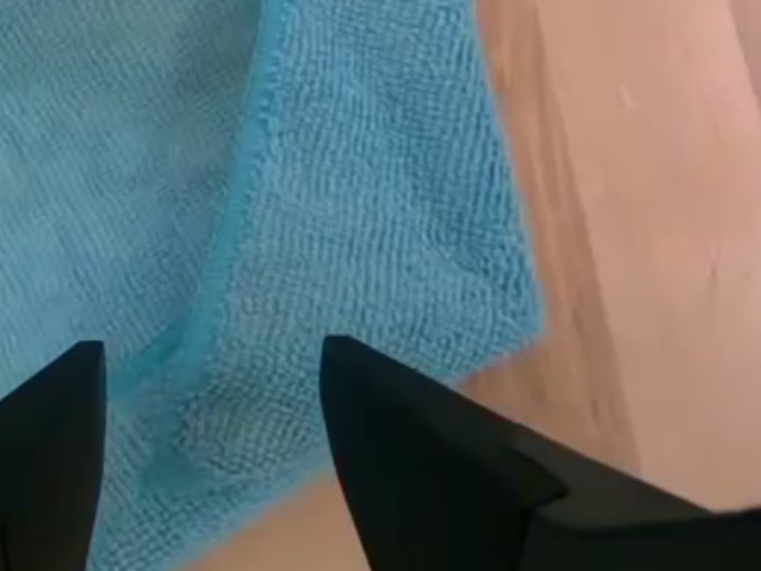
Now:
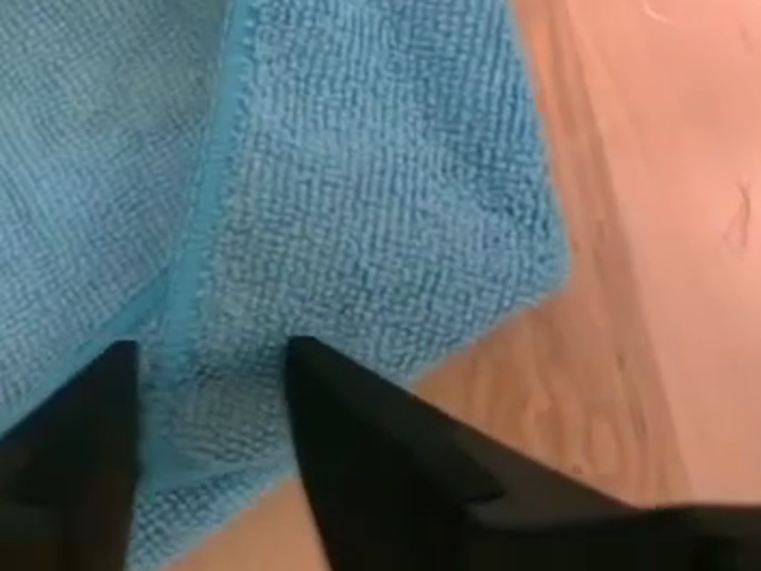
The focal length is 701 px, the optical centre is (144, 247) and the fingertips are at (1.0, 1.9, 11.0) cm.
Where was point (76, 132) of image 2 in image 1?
[121, 188]
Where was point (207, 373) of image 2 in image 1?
[218, 393]
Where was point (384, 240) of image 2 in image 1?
[377, 287]
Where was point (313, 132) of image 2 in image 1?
[315, 195]
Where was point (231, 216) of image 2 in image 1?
[246, 258]
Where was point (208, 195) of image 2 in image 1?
[226, 239]
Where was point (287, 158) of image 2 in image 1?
[293, 215]
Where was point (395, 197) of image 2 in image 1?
[384, 253]
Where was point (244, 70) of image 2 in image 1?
[258, 140]
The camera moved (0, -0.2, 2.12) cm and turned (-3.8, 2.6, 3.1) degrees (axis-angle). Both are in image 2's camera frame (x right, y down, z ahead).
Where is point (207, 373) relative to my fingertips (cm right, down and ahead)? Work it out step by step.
Same point in image 1: (218, 393)
Lens distortion: small
With the camera's turn undone = (218, 393) rotated by (3.8, -2.6, -3.1) degrees = (192, 341)
Parallax in y = 341 − 373 = -32 px
Pixels from centre = 341 − 247 = 94 px
Depth = (focal length × move down − pixels from centre × move ahead) ÷ parallax = (701 × (-0.2) − 94 × 2.12) ÷ (-32) = (-140.2 − 199.28) ÷ (-32) = -339.48 ÷ (-32) = 10.6 cm
Right of the camera = (x − centre x) × depth ÷ focal length = (207 − 144) × 10.6 ÷ 701 = 1.0 cm
Down from the camera = (y − centre y) × depth ÷ focal length = (373 − 247) × 10.6 ÷ 701 = 1.9 cm
Offset = (right, down, depth) − fingertips = (1.0, 1.9, 10.6) − (1.0, 1.9, 11.0) = (0.0, 0.0, -0.4) cm
Between the fingers? yes
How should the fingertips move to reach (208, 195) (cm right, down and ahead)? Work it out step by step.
Same point in image 1: (226, 239)
Lens distortion: small, but there's too little parallax to triangulate reliably
Estimated depth ≈ 11.8 cm
Right of the camera = (x − centre x) × depth ÷ focal length = (208 − 144) × 11.8 ÷ 701 = 1.1 cm
Down from the camera = (y − centre y) × depth ÷ focal length = (195 − 247) × 11.8 ÷ 701 = -0.9 cm
Offset = (right, down, depth) − fingertips = (1.1, -0.9, 11.8) − (1.0, 1.9, 11.0) = (0.1, -2.8, 0.8) cm
Between the fingers? no
